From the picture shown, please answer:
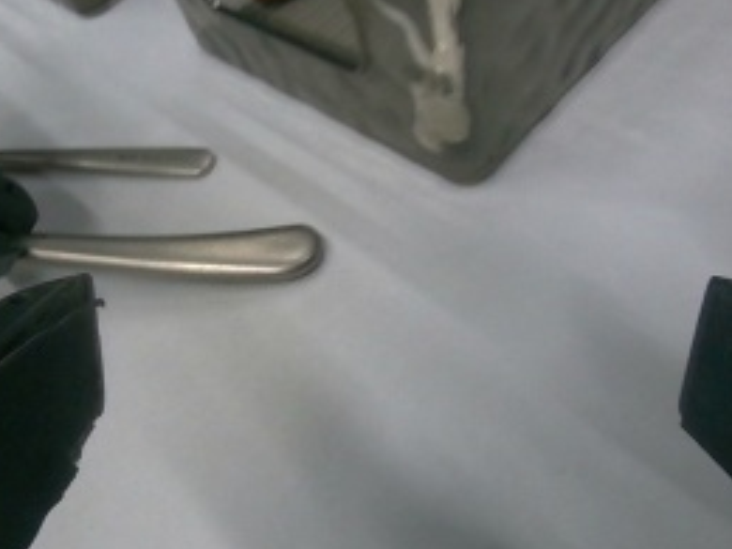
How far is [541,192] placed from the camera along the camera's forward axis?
0.180 metres

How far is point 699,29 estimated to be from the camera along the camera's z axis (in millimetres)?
202

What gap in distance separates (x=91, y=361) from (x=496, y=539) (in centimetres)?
9.6

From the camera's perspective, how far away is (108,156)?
225 mm

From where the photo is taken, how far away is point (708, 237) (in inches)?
6.39

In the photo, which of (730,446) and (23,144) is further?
(23,144)

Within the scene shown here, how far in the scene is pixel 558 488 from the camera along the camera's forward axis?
0.450 feet

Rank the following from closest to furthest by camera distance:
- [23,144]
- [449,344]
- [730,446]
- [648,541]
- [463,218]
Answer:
[730,446] < [648,541] < [449,344] < [463,218] < [23,144]

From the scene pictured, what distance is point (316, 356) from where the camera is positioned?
167mm

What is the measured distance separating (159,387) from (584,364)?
0.114m

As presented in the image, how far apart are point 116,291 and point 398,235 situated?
0.303ft

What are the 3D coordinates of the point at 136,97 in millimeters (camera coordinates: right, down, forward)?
(-96, -74, 247)

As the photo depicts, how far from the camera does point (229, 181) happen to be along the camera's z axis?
8.23 inches

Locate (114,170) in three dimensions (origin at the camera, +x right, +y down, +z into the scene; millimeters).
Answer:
(-94, -39, 223)

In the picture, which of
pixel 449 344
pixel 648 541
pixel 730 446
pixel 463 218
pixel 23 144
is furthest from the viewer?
pixel 23 144

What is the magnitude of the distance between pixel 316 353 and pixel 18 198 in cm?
10.7

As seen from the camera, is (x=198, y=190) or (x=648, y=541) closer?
(x=648, y=541)

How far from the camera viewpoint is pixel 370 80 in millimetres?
177

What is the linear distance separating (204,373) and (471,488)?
79 millimetres

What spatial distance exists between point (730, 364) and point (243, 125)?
0.595 feet

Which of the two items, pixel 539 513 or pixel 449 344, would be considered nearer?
pixel 539 513

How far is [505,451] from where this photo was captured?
0.472 feet

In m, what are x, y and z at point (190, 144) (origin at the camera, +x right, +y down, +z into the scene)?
(-0.066, -0.048, 0.224)
